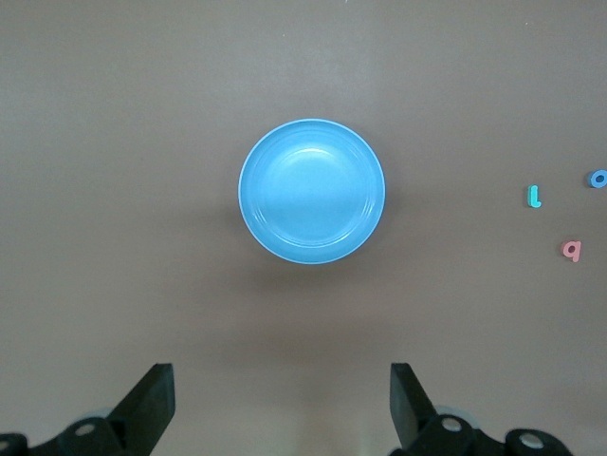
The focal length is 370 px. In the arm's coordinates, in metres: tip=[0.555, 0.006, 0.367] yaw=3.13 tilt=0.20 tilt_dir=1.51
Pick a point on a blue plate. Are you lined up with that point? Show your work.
Blue plate: pixel (310, 185)
Where the gripper would land: (301, 201)
Error right in the image ≈ 0.014 m
Error up in the image ≈ 0.022 m
Image right, in the arm's axes = (cos(yaw), sin(yaw)) = (cos(3.13), sin(3.13)) = (-1.000, 0.012)
Image up, in the arm's axes = (-sin(yaw), cos(yaw)) = (-0.012, -1.000)
Move = error right × image right + error up × image up = 0.014 × (-1.000, 0.012) + 0.022 × (-0.012, -1.000) = (-0.014, -0.022) m
Target = tip + move = (0.555, 0.006) + (-0.014, -0.022) = (0.541, -0.016) m
Distance to move = √((-0.014)² + (-0.022)²) = 0.026 m
Lined up (within 0.02 m)? 0.026 ≥ 0.02, so no
